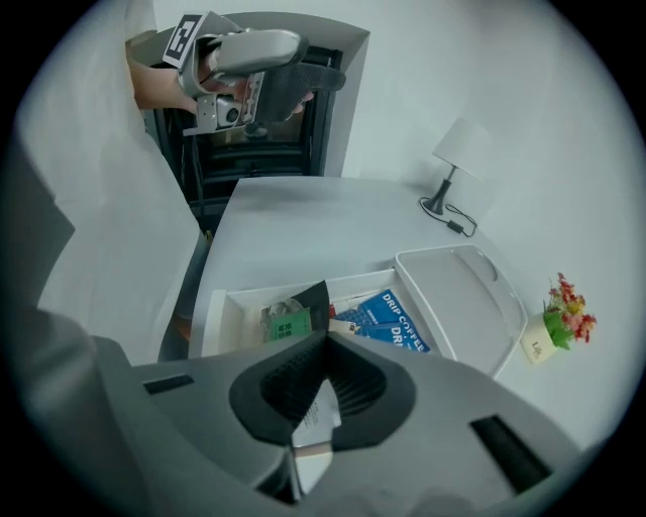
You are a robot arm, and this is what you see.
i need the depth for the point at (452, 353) About 0.107 m.
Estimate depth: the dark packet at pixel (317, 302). About 0.145 m.
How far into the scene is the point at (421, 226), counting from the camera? About 0.434 m.
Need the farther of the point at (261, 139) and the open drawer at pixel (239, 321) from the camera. The point at (261, 139).
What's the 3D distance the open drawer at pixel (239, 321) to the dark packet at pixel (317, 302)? About 0.109 m.
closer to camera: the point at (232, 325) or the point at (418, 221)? The point at (232, 325).
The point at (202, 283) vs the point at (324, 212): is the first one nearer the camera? Yes.
